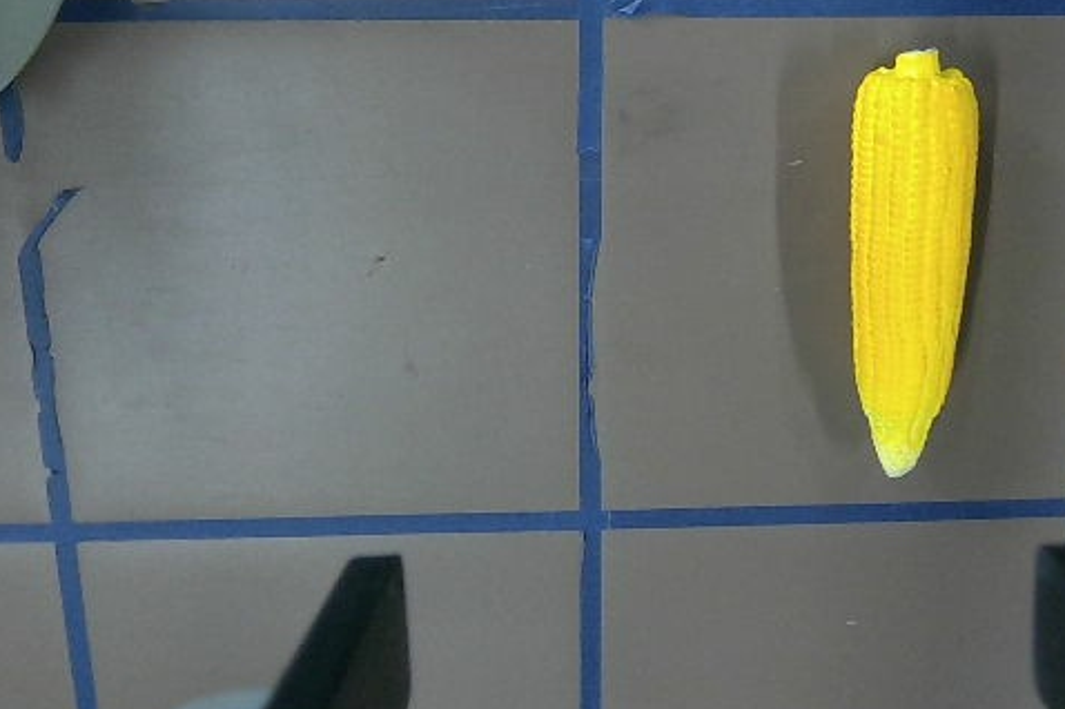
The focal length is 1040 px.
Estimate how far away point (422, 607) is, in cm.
49.5
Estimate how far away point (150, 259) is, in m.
0.452
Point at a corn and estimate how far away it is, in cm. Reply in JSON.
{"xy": [916, 114], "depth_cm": 41.0}
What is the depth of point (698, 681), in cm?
51.1
